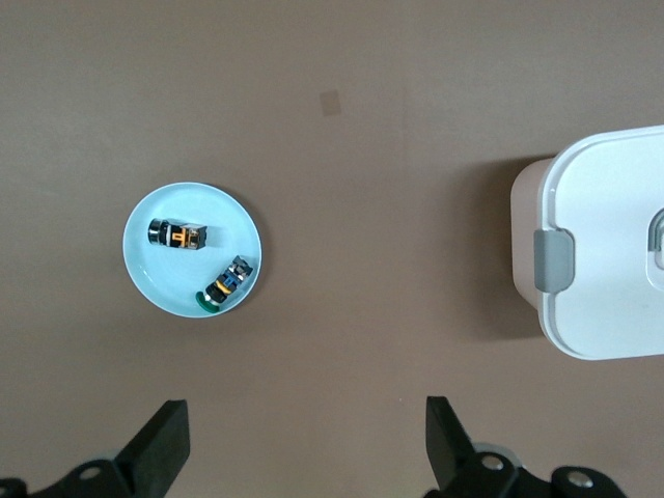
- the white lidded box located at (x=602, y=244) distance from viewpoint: 40 centimeters
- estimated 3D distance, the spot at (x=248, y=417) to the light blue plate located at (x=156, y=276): 25 centimeters
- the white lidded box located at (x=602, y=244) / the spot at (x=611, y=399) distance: 34 centimeters
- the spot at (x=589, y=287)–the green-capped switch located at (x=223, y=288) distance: 42 centimeters
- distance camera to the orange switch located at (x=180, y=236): 52 centimeters
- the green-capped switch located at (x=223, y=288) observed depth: 53 centimeters
